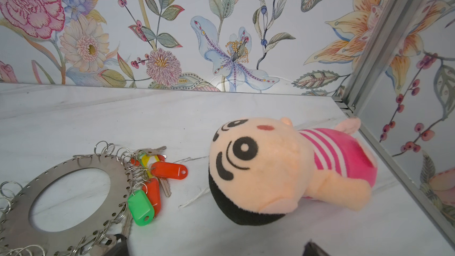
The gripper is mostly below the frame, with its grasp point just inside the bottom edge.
Do we move right or left to line up with the green tag? Answer: left
